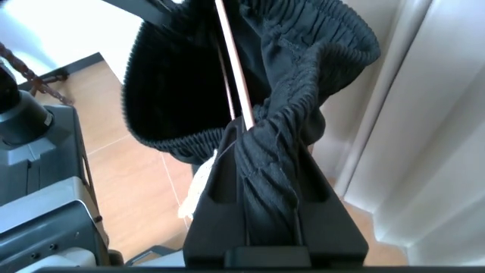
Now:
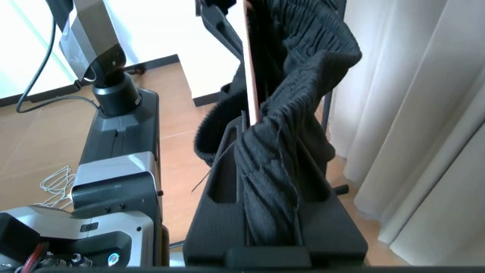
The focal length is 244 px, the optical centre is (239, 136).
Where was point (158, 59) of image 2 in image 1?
[79, 60]
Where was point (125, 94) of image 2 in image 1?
[28, 116]
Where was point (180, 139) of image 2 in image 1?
[125, 143]
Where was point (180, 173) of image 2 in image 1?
[133, 179]
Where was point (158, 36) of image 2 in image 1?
[73, 34]
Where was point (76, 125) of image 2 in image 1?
out of view
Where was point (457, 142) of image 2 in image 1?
[381, 98]
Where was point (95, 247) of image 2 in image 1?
out of view
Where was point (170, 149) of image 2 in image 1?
[116, 157]
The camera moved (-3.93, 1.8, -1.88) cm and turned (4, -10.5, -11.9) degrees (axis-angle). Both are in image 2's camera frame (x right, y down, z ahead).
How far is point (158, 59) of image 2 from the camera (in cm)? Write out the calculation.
Match in image 1: (79, 60)
Lens distortion: small
Without the rotation = (79, 60) rotated by (-4, 10.5, 11.9) degrees = (154, 61)
Shift in x = 154 - 158 = -4 px, too small to triangulate
Estimated depth: about 237.8 cm
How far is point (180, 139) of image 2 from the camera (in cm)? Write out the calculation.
Match in image 1: (125, 143)
Lens distortion: small
Without the rotation = (125, 143) rotated by (-4, 10.5, 11.9) degrees = (175, 141)
Shift in x = 175 - 180 = -5 px, too small to triangulate
Estimated depth: about 171.1 cm
